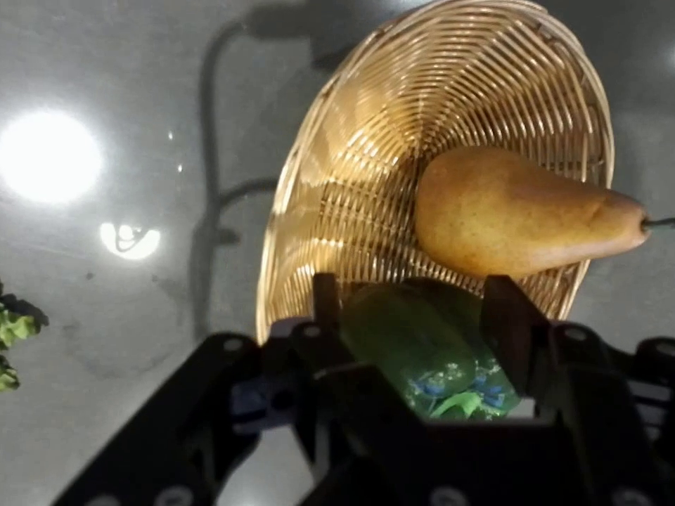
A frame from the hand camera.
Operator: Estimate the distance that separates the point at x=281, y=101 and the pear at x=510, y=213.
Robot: 125 mm
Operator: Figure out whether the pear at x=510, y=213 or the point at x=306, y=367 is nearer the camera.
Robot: the point at x=306, y=367
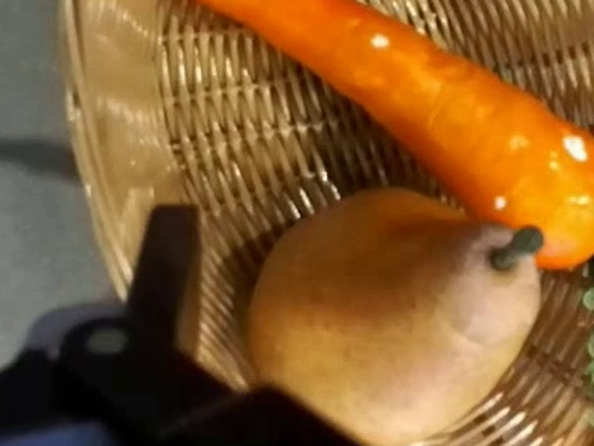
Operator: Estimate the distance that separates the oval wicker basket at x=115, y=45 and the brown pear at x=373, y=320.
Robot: 92 mm
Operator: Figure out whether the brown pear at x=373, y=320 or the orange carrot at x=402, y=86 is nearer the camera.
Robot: the brown pear
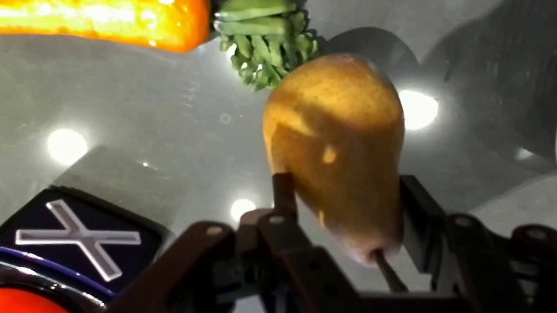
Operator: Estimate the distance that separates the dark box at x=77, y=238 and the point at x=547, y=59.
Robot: 310 mm
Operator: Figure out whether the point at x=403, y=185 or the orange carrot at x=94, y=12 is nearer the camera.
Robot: the point at x=403, y=185
